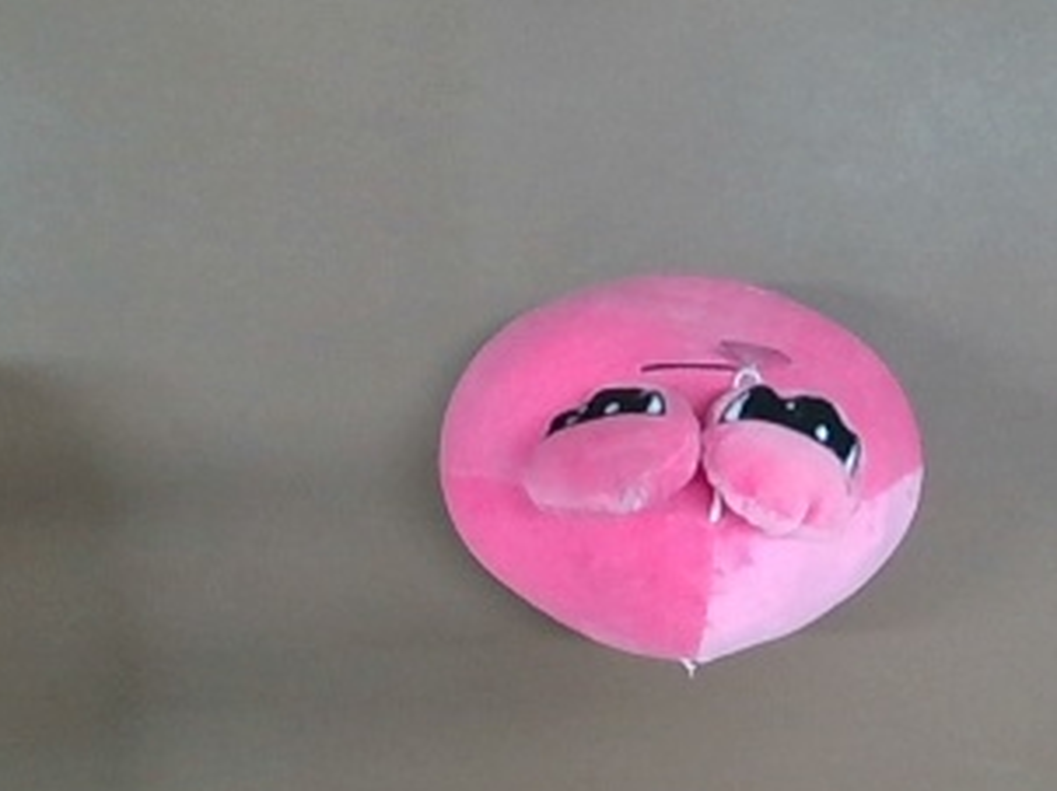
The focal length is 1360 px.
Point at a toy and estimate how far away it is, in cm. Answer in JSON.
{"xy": [680, 453], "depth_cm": 43.2}
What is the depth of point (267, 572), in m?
0.631
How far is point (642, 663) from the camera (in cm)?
63.4
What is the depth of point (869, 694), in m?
0.633
